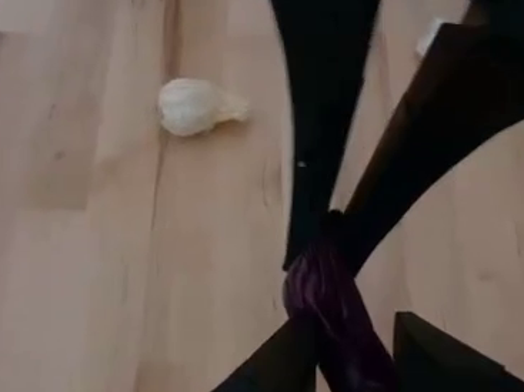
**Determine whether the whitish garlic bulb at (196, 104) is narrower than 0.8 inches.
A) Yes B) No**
B)

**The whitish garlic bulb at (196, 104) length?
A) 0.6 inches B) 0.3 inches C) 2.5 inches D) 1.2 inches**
C)

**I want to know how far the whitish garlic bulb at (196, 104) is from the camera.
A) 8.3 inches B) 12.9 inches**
B)

